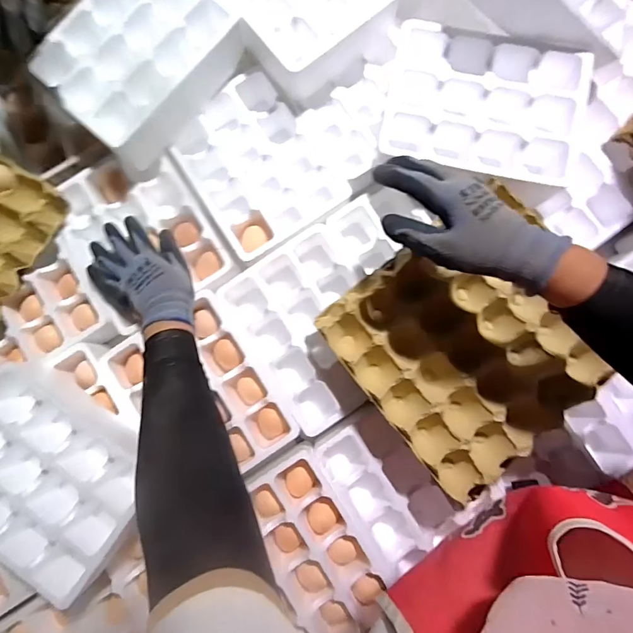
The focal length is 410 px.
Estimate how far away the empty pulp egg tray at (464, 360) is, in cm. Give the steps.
Edge pixels: (375, 269), (528, 456)
Physical size ≈ 29.1 cm
Size in the image = sqrt((528 - 375)^2 + (456 - 269)^2) = 242 px
Distance from the camera = focal length * physical size / size in the image = 410 * 29.1 / 242 = 49.3 cm
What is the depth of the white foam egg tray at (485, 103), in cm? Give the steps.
Edge pixels: (389, 83), (584, 121)
Physical size ≈ 25.8 cm
Size in the image = sqrt((584 - 389)^2 + (121 - 83)^2) = 199 px
Distance from the camera = focal length * physical size / size in the image = 410 * 25.8 / 199 = 53.2 cm
